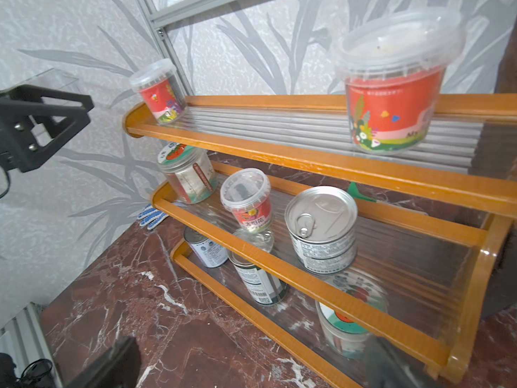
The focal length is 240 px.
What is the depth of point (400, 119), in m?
0.15
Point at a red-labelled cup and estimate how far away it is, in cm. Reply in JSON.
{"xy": [153, 81], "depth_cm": 32.9}
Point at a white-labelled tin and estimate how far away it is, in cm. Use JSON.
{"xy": [212, 253], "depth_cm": 48.4}
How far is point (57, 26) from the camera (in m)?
0.57
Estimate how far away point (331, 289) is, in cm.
25.8
